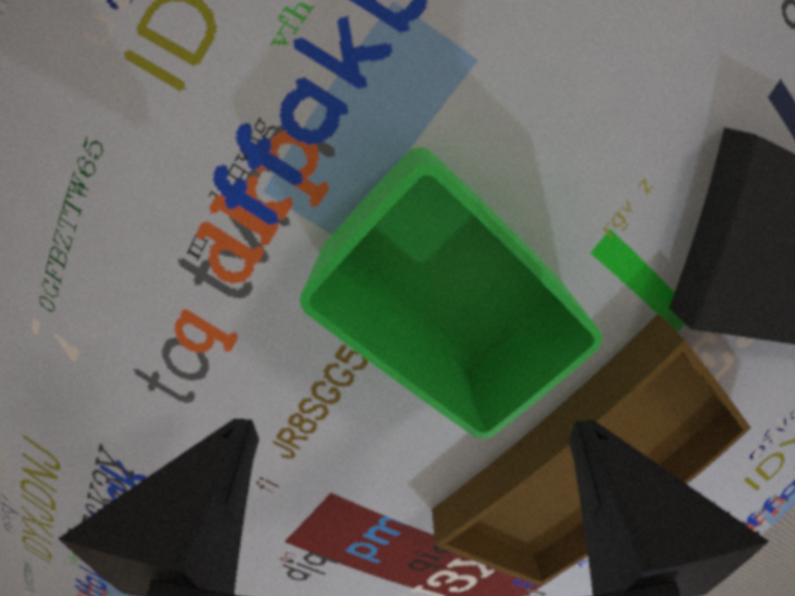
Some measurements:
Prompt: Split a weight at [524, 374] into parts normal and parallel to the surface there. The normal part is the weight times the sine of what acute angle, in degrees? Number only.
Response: 0

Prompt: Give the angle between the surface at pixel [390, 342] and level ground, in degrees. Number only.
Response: 90

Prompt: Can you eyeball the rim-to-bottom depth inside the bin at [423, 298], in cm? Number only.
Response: 3.8

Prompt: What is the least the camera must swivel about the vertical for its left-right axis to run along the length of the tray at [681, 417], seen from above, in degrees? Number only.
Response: 51

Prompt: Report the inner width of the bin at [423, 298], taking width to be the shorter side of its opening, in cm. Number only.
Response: 4.9

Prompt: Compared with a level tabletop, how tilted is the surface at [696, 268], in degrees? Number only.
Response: 90

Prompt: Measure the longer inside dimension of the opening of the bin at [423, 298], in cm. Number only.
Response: 7.4

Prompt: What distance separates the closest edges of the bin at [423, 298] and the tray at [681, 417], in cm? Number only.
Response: 4.2

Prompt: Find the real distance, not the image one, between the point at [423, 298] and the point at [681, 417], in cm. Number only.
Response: 14.7

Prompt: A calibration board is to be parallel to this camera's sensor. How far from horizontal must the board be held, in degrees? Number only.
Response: 25

